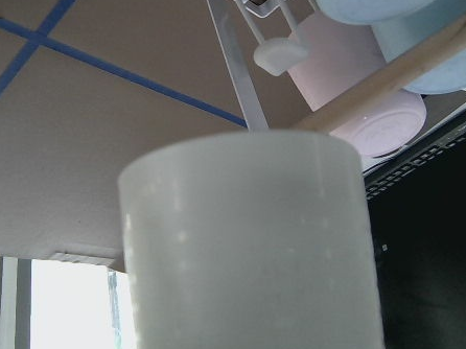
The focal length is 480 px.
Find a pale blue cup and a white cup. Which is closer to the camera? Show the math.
Pale blue cup: pixel (396, 35), depth ≈ 25.1 cm
White cup: pixel (248, 240), depth ≈ 10.2 cm
Compare the depths: 10.2 < 25.1
Answer: white cup
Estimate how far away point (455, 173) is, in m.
0.62
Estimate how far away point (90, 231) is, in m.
0.68
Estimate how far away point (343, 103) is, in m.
0.23
